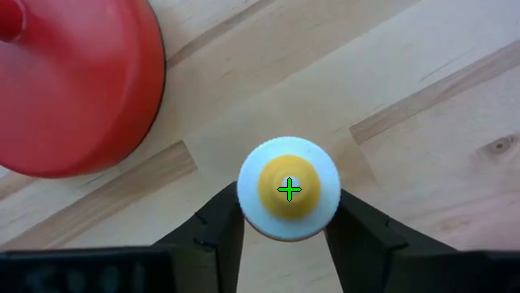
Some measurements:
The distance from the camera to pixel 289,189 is eight centimetres.
